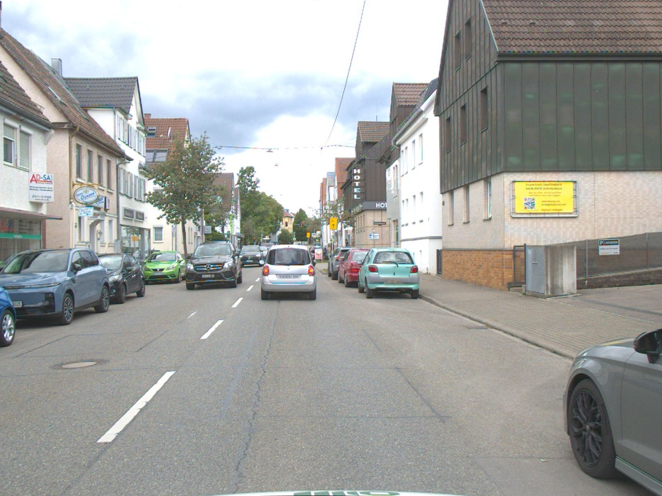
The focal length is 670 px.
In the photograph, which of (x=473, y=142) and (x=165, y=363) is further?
(x=473, y=142)

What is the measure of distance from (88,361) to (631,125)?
1771 centimetres

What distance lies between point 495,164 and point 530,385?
46.8ft

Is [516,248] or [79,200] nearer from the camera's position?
[516,248]

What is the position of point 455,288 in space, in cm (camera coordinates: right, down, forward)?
(432, 133, 2328)

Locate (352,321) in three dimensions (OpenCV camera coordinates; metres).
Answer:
(0.46, 1.51, 14.29)

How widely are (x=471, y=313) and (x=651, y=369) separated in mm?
12051

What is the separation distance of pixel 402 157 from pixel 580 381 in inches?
1373

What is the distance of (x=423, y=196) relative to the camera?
32926mm

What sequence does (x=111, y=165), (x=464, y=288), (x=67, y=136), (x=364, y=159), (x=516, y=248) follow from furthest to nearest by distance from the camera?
(x=364, y=159) → (x=111, y=165) → (x=67, y=136) → (x=464, y=288) → (x=516, y=248)

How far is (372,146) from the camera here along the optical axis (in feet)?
194

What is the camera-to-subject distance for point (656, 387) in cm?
389

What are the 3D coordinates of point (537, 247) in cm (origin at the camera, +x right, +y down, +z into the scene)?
(558, 0, 1822)

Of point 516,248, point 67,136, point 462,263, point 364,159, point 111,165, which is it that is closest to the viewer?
point 516,248

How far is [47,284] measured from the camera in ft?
46.0

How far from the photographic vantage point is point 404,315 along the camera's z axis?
15.7 meters

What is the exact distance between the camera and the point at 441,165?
28.4 meters

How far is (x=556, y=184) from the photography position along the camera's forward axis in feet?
67.9

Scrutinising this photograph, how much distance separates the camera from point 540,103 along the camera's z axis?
20.7 meters

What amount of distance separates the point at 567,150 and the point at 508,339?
10.8 meters

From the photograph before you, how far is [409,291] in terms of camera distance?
2085 cm

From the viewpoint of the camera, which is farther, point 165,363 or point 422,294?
point 422,294

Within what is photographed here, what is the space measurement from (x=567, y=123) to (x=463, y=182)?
5216 mm
